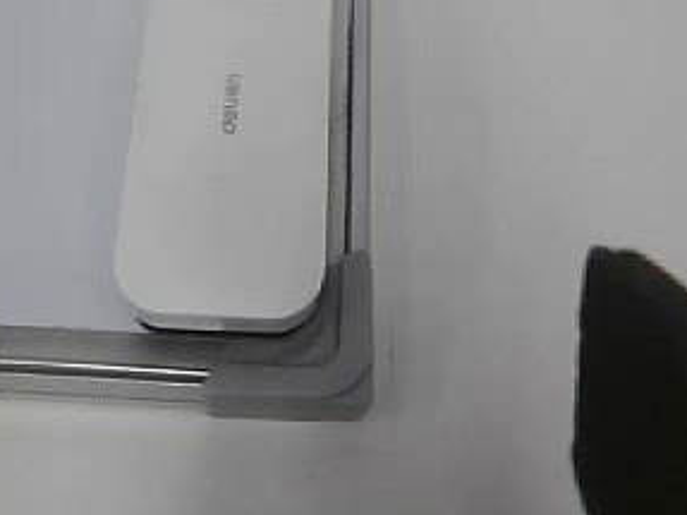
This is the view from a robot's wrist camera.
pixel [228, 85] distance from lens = 36.5 centimetres.
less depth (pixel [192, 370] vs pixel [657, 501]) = Pixel [657, 501].
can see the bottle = NO.
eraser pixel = [226, 147]
